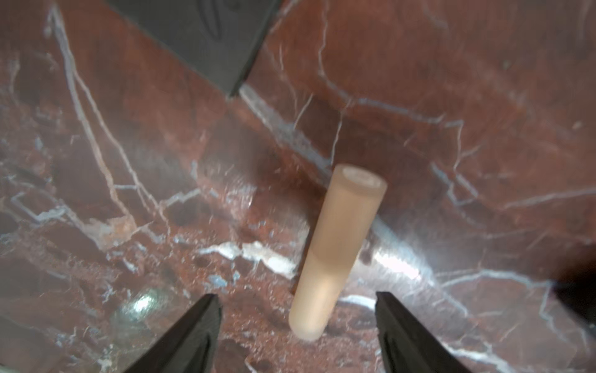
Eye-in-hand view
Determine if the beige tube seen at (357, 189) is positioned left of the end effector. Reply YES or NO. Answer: NO
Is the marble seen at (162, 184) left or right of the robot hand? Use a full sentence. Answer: In the photo, the marble seen at (162, 184) is found to the left of the gripper.
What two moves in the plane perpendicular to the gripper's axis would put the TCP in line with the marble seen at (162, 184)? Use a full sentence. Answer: In gripper coordinates, pointing the fingers straight at the marble seen at (162, 184) calls for a shift of 7 cm left and 4 cm up.
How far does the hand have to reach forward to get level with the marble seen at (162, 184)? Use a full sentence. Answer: The axial distance from the jaws to the marble seen at (162, 184) is 3 cm.
